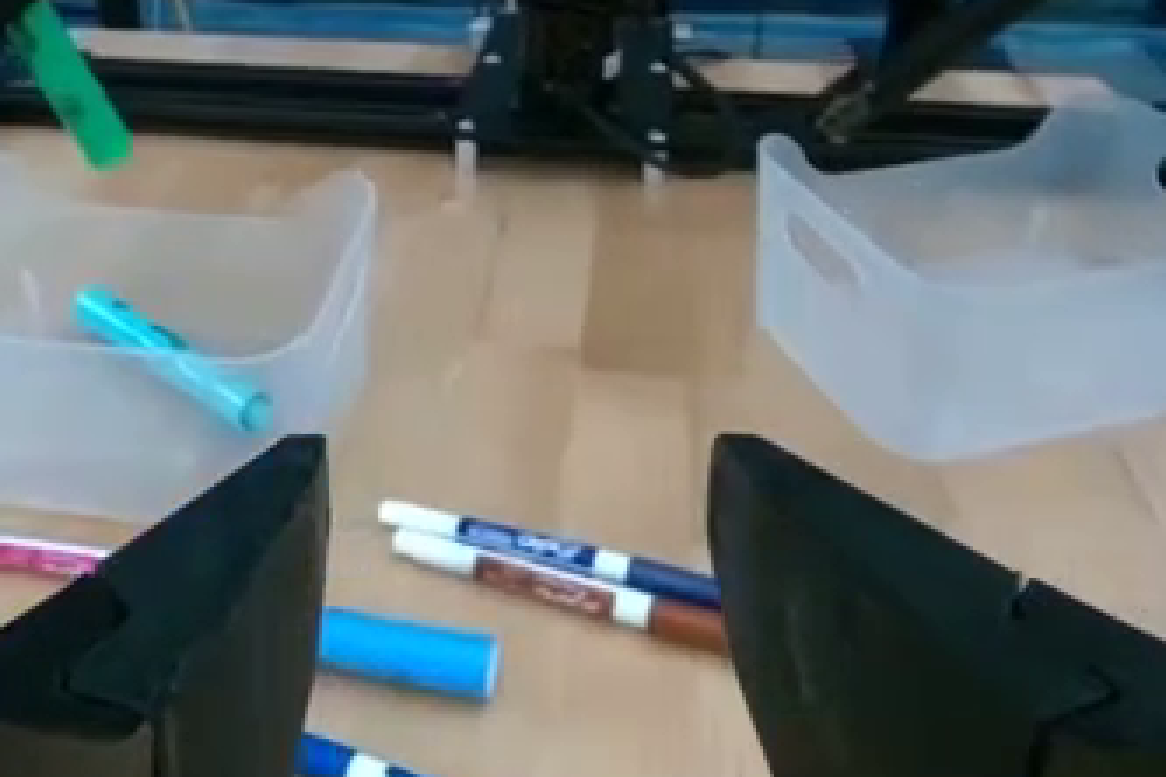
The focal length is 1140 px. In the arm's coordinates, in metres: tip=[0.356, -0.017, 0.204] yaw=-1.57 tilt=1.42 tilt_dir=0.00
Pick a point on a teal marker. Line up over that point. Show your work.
Teal marker: pixel (166, 358)
Where the gripper would land: below the picture
Gap right in the picture ~ -0.093 m
Gap up in the picture ~ 0.222 m
Picture right, in the arm's axes = (cos(yaw), sin(yaw)) = (cos(-1.57), sin(-1.57)) = (0.001, -1.000)
Picture up, in the arm's axes = (-sin(yaw), cos(yaw)) = (1.000, 0.001)
Move = gap right * picture right + gap up * picture up = -0.093 * (0.001, -1.000) + 0.222 * (1.000, 0.001) = (0.222, 0.093) m
New position = tip + move = (0.356, -0.017) + (0.222, 0.093) = (0.578, 0.076) m
Length of the move = sqrt(0.222**2 + 0.093**2) = 0.241 m
Already lined up (within 0.02 m)? 0.241 >= 0.02, so no
